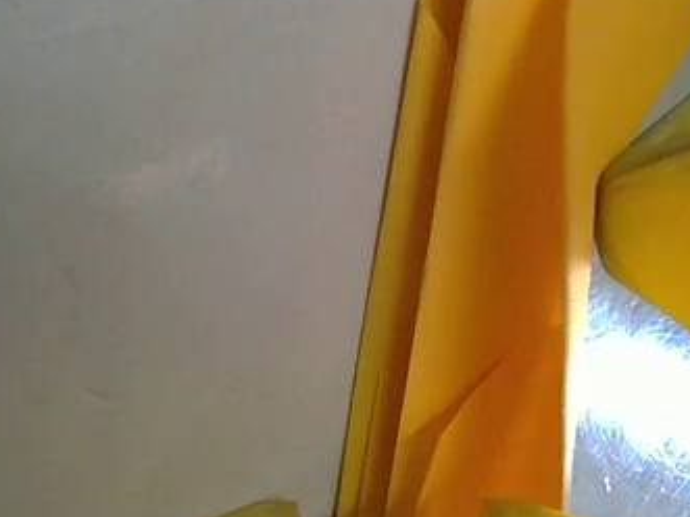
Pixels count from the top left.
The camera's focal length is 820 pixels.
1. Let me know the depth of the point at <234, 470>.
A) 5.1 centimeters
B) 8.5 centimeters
B
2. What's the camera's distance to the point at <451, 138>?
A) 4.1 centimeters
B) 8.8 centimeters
B
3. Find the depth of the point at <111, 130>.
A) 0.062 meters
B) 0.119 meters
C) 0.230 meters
A
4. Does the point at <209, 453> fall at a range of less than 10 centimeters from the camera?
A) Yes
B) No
A
